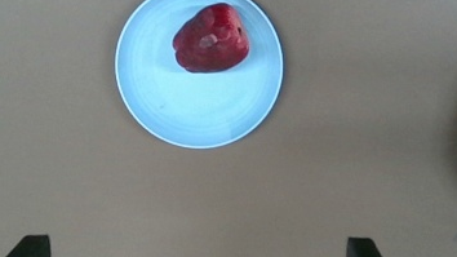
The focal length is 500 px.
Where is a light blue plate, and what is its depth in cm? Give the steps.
Location: (192, 110)
Endpoints: (115, 65), (282, 65)
Size in pixels = 282 - 115 = 167 px
Real size ~ 19.8 cm
Depth = focal length * real size / size in pixels = 500 * 19.8 / 167 = 59.3 cm
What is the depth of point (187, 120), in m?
0.62
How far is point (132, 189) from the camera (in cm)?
64.3
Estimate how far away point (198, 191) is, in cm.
64.3
